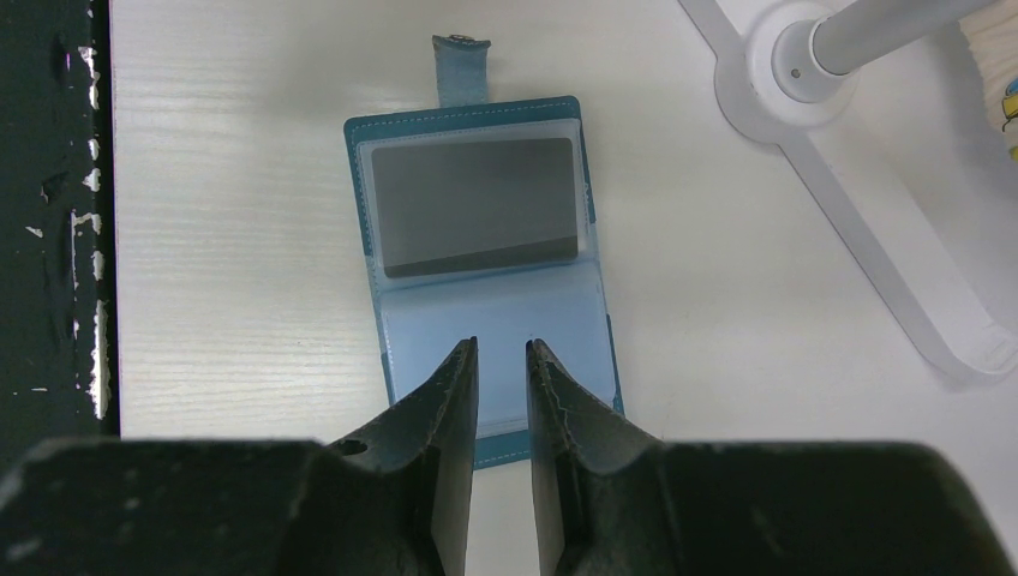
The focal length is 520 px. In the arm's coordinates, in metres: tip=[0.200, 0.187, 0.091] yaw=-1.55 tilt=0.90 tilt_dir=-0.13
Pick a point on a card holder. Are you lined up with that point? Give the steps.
Card holder: at (472, 177)
Going straight down, the gripper lands at: (470, 329)
Offset right in the image ≈ 0.000 m
Offset up in the image ≈ 0.064 m
Image right, in the arm's axes = (cos(yaw), sin(yaw)) = (cos(-1.55), sin(-1.55)) = (0.021, -1.000)
Image up, in the arm's axes = (-sin(yaw), cos(yaw)) = (1.000, 0.021)
Move = offset right · image right + offset up · image up = 0.000 · (0.021, -1.000) + 0.064 · (1.000, 0.021) = (0.064, 0.001) m
Target = tip + move = (0.200, 0.187) + (0.064, 0.001) = (0.264, 0.188) m
Distance to move = √(0.064² + 0.001²) = 0.064 m
Lined up (within 0.02 m)? 0.064 ≥ 0.02, so no
